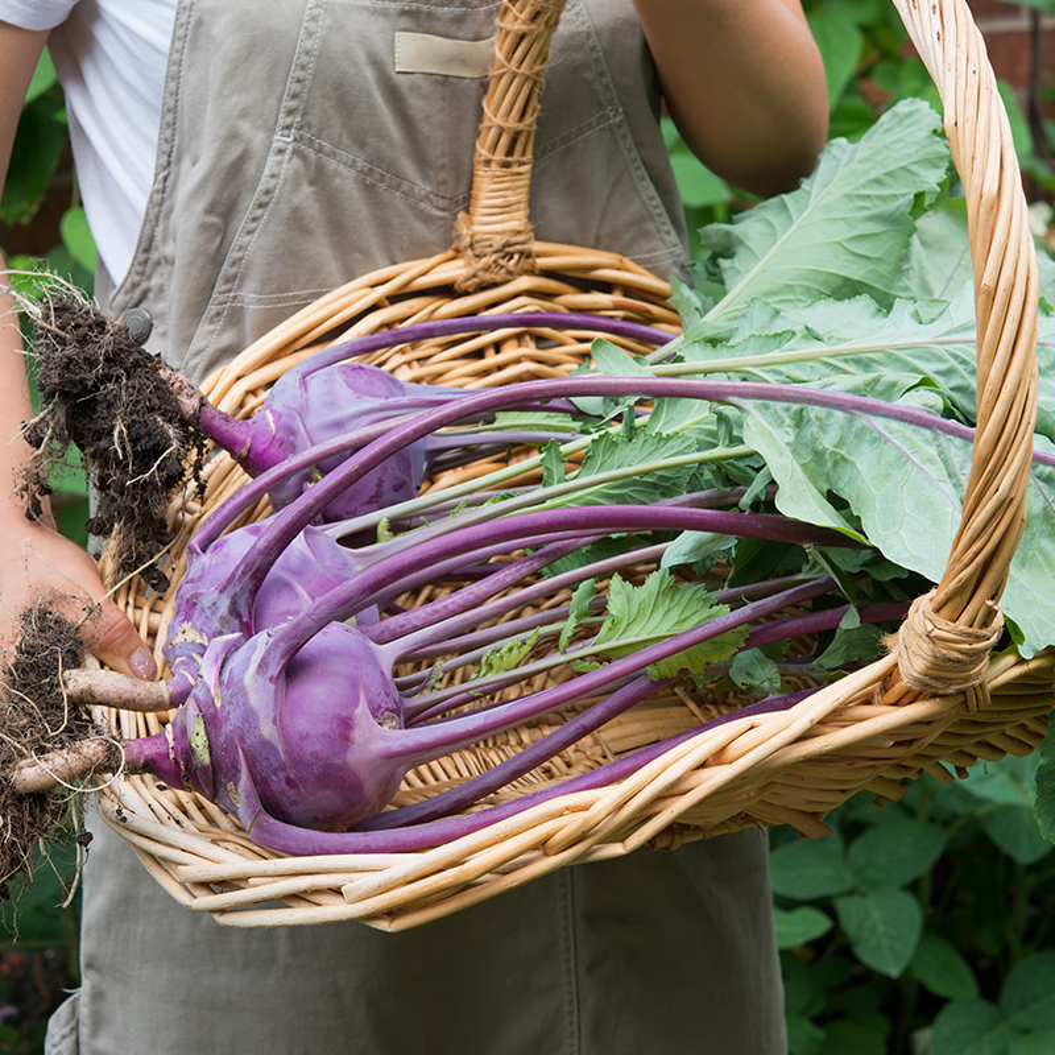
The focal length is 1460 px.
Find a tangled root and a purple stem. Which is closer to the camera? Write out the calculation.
Tangled root: pixel (108, 427), depth ~ 60.6 cm
Purple stem: pixel (476, 819), depth ~ 54.9 cm
Comparison: 54.9 < 60.6
Answer: purple stem
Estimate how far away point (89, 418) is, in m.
0.609
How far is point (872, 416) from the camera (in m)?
0.591
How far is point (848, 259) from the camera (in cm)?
73.4
